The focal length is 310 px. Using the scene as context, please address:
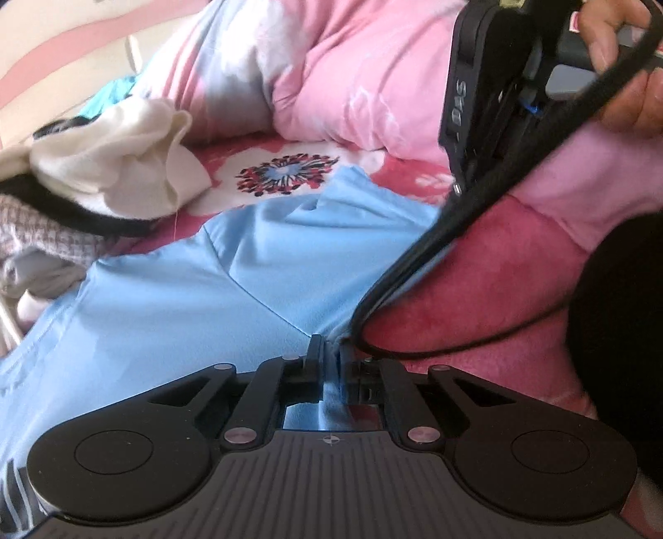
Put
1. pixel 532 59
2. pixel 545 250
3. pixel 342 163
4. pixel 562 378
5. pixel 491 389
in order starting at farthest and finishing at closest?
pixel 342 163, pixel 545 250, pixel 562 378, pixel 532 59, pixel 491 389

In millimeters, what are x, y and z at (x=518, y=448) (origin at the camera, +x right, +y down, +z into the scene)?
(40, 38, 50)

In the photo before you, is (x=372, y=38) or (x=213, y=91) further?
(x=213, y=91)

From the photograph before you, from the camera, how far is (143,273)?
0.232 m

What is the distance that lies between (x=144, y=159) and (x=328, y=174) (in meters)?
0.212

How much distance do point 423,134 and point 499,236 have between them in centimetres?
12.2

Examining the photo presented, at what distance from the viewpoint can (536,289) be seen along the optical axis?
0.556 ft

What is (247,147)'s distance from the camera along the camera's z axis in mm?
451

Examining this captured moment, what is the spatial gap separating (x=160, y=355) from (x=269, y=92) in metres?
0.371

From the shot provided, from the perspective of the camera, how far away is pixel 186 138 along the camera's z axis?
1.577ft

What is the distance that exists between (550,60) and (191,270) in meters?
0.275

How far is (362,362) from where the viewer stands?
0.108m

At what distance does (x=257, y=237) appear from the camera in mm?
247

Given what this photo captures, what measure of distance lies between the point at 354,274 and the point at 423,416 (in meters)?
0.136

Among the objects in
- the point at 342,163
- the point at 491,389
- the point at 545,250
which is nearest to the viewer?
the point at 491,389

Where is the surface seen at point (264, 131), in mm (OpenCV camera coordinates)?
(-112, -231, 465)

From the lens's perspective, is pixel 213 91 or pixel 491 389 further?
pixel 213 91

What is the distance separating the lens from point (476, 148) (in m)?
0.132

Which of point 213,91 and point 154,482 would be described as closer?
point 154,482

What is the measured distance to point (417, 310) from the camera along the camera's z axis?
17.3 centimetres

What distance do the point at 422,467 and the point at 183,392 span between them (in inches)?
2.61

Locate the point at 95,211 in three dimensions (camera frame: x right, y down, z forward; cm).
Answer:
(-21.8, -5.6, 22.0)

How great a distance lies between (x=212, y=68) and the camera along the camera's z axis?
1.165ft
